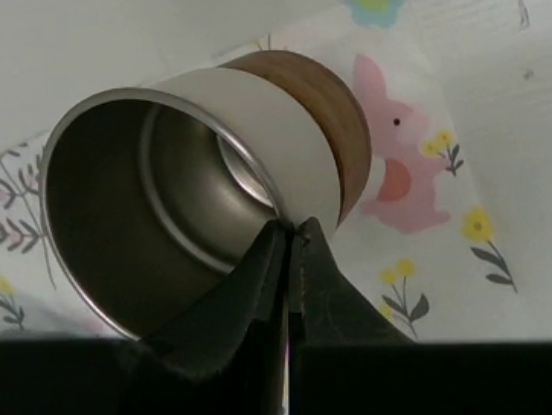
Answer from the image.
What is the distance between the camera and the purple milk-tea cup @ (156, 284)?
No purple milk-tea cup visible
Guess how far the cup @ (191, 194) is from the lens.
21.5 centimetres
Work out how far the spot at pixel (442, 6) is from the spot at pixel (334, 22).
4.5 centimetres
